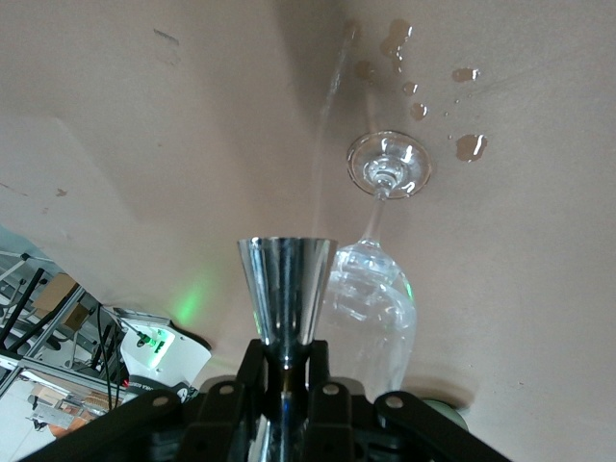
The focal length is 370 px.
| nearer item, pixel (295,270) vs pixel (154,261) | pixel (295,270) |
| camera-to-pixel (597,390) distance | 49.0 centimeters |
| measured distance pixel (295,270) to pixel (313,426) | 5.5 centimeters |
